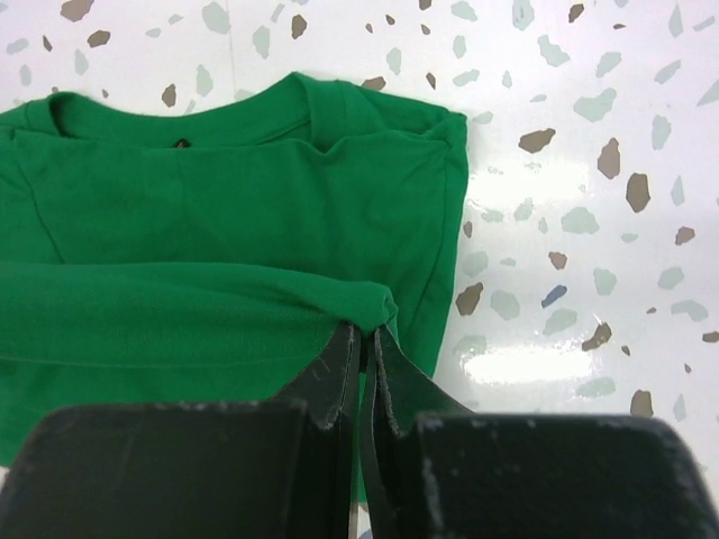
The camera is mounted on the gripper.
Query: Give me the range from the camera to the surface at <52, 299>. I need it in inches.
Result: Its depth is about 6.6 inches.
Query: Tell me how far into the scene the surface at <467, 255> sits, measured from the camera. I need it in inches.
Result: Around 9.6 inches.
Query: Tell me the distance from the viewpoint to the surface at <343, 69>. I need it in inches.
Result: Maybe 9.4 inches.
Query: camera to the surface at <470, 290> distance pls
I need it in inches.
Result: Roughly 9.7 inches.
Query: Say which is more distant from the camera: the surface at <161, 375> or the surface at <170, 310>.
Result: The surface at <161, 375> is the farther one.
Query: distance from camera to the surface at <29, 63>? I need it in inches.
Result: The surface at <29, 63> sits about 10.0 inches away.
